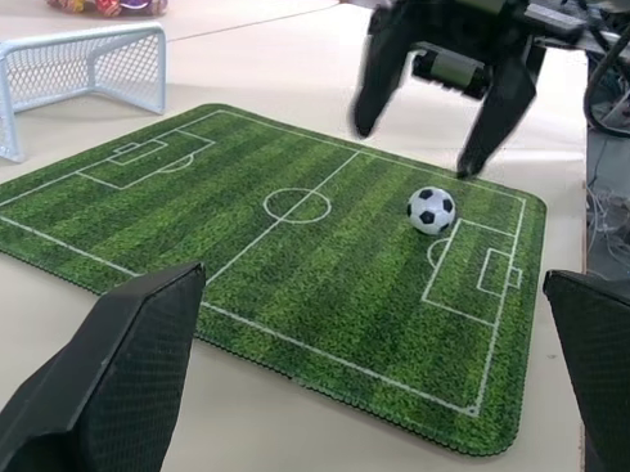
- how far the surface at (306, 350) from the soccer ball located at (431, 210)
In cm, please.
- About 10.9 cm apart.
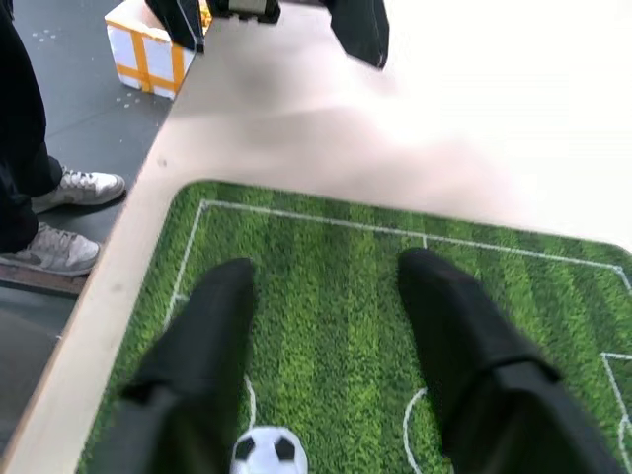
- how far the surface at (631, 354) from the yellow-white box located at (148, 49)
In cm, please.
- About 101.9 cm apart.
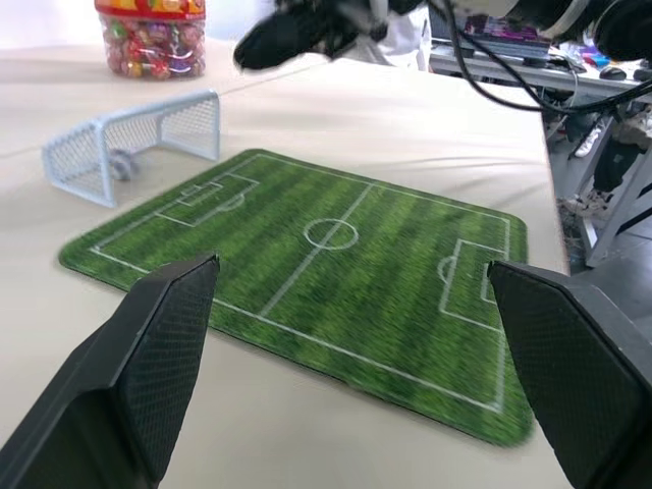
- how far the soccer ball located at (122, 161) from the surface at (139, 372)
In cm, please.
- About 27.7 cm apart.
